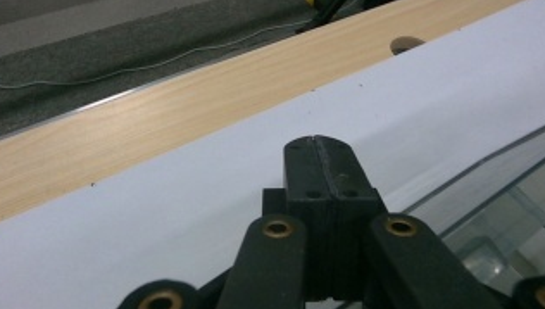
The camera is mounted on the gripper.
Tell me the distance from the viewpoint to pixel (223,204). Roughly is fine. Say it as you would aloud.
Twenty-eight centimetres.
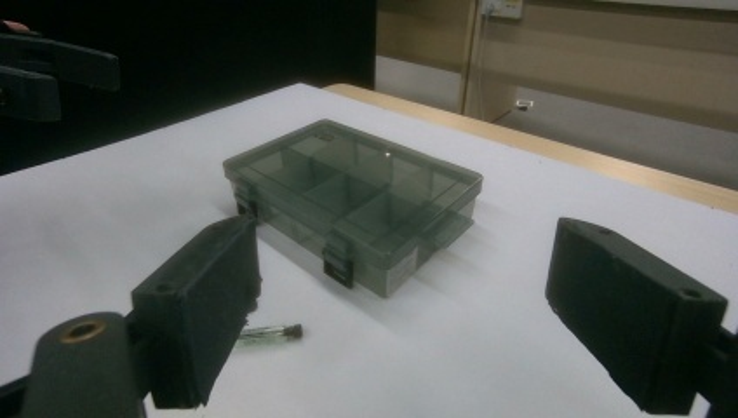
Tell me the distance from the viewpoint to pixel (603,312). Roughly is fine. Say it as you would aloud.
Eight centimetres.
